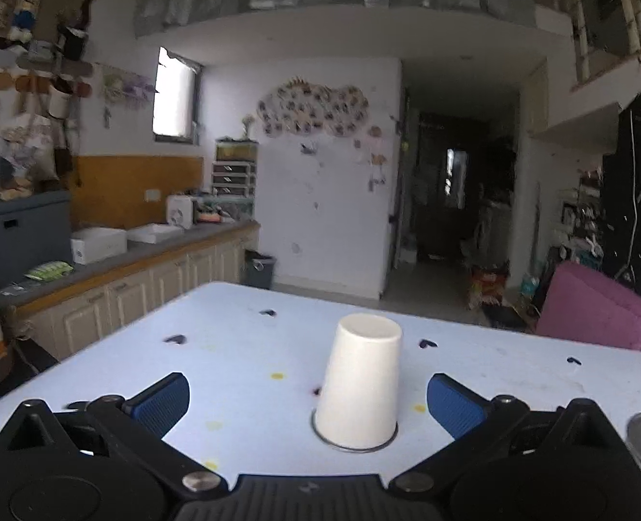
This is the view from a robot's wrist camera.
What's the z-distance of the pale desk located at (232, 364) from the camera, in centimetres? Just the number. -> 39.9
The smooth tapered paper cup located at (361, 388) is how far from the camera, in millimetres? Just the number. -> 271
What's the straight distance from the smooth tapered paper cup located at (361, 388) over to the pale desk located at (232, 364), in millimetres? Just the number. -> 187
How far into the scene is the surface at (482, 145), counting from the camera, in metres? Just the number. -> 4.064
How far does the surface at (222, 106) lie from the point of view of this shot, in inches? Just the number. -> 110.7
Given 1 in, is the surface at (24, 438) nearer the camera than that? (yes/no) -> no
